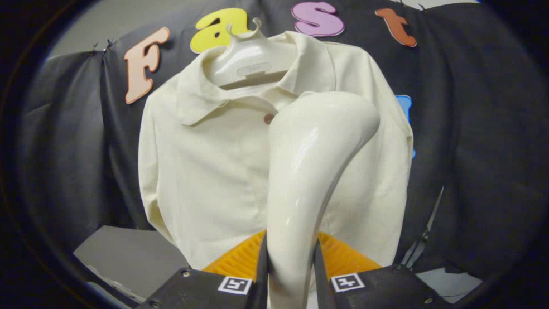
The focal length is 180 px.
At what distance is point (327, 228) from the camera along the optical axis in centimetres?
24.3

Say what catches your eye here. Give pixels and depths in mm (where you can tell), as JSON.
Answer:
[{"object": "glossy white garment steamer", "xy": [306, 170], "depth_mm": 106}, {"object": "grey tabletop", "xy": [124, 257]}, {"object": "white hanger", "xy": [247, 62]}, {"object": "cream collared shirt", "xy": [205, 170], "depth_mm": 243}]

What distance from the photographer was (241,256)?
3.84 inches

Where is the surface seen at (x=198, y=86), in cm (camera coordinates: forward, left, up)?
(23.0, 11.1, 11.0)

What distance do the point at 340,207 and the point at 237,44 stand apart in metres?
0.326

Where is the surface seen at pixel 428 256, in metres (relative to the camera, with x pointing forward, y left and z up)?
(0.606, -0.884, -0.707)

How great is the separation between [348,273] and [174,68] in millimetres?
721

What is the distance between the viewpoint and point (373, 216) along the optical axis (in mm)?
244

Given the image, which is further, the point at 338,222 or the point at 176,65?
the point at 176,65

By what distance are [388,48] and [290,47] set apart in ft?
1.724

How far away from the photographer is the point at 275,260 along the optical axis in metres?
0.102

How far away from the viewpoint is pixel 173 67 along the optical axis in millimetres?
505

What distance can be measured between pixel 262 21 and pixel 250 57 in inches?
16.82

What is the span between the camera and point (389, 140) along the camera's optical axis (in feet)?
0.784

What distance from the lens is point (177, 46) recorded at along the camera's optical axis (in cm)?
48.2

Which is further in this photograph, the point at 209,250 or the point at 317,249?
the point at 209,250

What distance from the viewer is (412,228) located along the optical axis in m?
0.630
